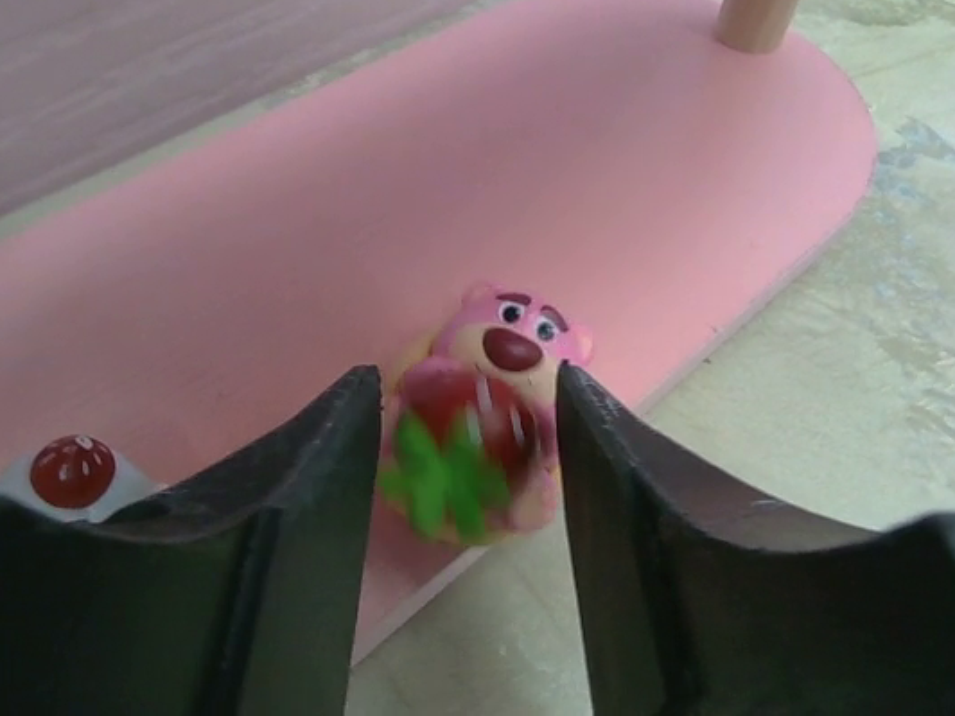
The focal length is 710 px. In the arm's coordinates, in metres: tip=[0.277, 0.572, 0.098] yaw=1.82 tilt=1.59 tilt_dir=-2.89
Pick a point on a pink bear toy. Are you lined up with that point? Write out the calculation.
Pink bear toy: pixel (505, 334)
Spot straight below the gripper: (463, 381)
Offset right in the picture: about 0.010 m
Offset up in the picture: about 0.016 m
Picture right, in the arm's axes = (cos(yaw), sin(yaw)) = (cos(1.82), sin(1.82)) = (-0.247, 0.969)
Picture up, in the arm's axes = (-sin(yaw), cos(yaw)) = (-0.969, -0.247)
Move = offset right * picture right + offset up * picture up = 0.010 * (-0.247, 0.969) + 0.016 * (-0.969, -0.247) = (-0.018, 0.006) m
Goal = tip + move = (0.277, 0.572) + (-0.018, 0.006) = (0.259, 0.578) m
Length of the move = sqrt((-0.018)^2 + 0.006^2) = 0.019 m
Lined up (within 0.02 m)? 0.019 < 0.02, so yes
